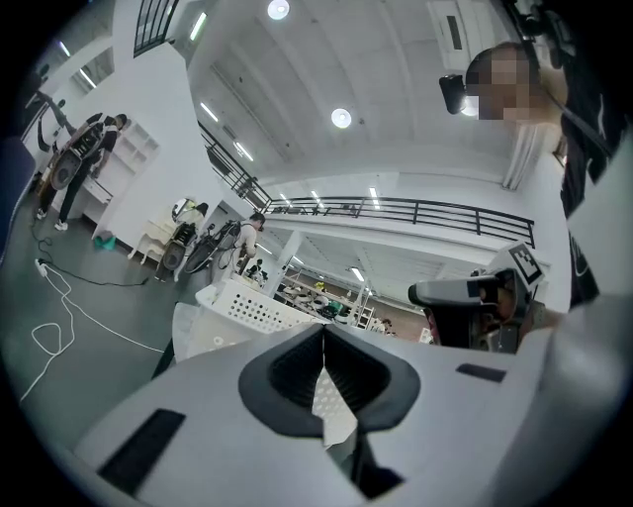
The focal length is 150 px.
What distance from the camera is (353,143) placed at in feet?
14.598

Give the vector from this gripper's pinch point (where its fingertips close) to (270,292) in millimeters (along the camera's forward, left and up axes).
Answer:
(3236, 1138, -910)

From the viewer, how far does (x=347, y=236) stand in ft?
10.253

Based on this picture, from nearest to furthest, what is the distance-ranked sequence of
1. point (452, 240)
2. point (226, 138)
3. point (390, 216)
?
point (452, 240) → point (390, 216) → point (226, 138)

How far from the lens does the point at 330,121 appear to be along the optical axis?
4023mm

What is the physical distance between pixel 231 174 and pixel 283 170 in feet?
8.415

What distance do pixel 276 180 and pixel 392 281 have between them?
660.0cm

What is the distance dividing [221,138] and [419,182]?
8628 mm

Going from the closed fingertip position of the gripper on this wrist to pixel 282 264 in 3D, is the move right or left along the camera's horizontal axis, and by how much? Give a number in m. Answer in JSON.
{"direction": "left", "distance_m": 0.895}

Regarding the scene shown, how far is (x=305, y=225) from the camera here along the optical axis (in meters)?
3.824

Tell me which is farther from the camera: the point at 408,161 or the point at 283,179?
the point at 283,179

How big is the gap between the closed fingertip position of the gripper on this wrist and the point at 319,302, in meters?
3.140

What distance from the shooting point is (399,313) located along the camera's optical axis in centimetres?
633.4

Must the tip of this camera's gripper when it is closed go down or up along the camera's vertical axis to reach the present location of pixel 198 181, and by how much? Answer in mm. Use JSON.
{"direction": "up", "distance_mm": 1504}

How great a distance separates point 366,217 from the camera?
12.114 ft

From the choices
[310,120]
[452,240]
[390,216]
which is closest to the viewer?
[452,240]

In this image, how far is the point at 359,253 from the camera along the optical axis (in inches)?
152.26

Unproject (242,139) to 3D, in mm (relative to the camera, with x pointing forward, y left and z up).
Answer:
(5574, 3555, 5283)

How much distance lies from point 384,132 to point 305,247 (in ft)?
15.466

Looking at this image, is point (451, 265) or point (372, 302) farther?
point (372, 302)

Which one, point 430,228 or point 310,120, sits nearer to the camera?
point 430,228

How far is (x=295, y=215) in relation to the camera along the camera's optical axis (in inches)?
158.95

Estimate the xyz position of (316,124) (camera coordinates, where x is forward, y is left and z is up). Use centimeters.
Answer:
(428.5, 9.4, 445.7)

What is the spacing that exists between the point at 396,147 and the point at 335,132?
2086 millimetres

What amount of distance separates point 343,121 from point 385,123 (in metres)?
1.554

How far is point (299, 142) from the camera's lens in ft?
16.960

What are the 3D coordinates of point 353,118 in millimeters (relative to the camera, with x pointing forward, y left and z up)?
(3667, -1085, 4154)
